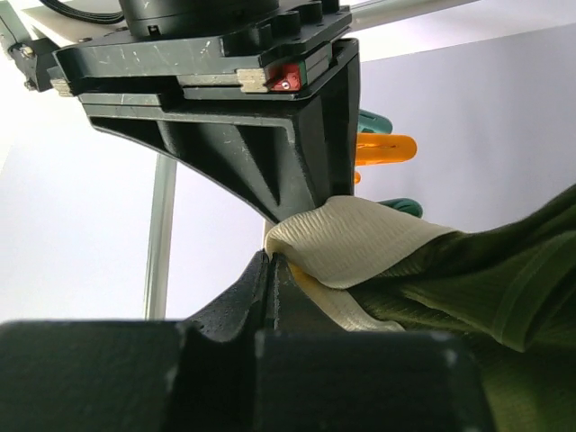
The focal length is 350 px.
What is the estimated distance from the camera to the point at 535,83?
51.3cm

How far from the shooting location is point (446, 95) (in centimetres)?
55.5

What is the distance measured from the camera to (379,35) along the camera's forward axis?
0.555m

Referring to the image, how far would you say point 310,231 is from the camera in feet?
0.465

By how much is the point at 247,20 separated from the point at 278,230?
0.253 feet

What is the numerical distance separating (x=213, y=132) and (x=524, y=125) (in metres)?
0.531

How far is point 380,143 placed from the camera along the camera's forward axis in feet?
0.555

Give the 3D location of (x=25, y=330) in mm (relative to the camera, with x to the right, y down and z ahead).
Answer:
(-25, 11, 34)

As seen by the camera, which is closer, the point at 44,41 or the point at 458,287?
the point at 458,287

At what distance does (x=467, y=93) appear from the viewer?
0.544m

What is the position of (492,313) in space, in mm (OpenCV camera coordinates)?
(75, 35, 127)

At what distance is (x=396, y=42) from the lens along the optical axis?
0.567 meters

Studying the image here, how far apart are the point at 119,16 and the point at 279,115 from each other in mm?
135

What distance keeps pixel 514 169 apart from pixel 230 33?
519 millimetres

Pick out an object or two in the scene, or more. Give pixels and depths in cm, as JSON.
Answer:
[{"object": "underwear", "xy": [486, 279], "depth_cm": 13.2}]

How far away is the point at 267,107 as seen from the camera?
10.8cm

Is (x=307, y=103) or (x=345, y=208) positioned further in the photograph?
(x=345, y=208)

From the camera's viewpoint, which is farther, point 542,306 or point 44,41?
point 44,41
